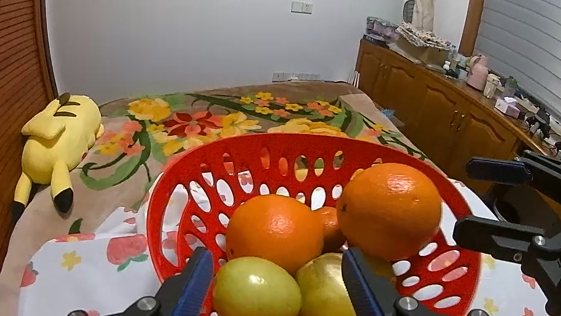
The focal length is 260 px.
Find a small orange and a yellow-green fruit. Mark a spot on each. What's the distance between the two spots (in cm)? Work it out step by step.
Small orange: pixel (277, 229), depth ≈ 18.2 cm
Yellow-green fruit: pixel (256, 298), depth ≈ 13.1 cm
Gap across the image ≈ 3.2 cm
Depth gap = 18.2 − 13.1 = 5.1 cm
Straight-line distance = √(gap across the image² + depth gap²) = √(3.2² + 5.1²) = 6.0 cm
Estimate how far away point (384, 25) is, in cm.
162.8
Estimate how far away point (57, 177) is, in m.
0.511
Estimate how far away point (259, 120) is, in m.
1.033
